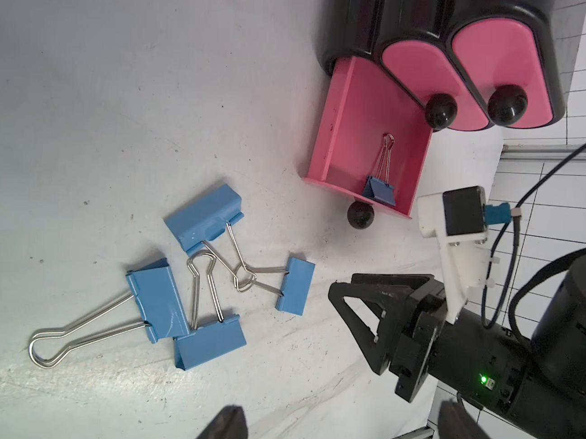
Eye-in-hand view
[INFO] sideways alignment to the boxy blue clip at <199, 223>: 0.094m left
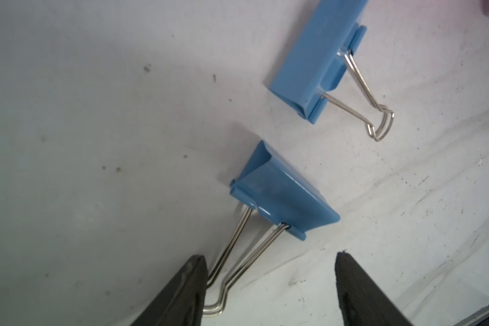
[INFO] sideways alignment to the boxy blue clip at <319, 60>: 0.024m right
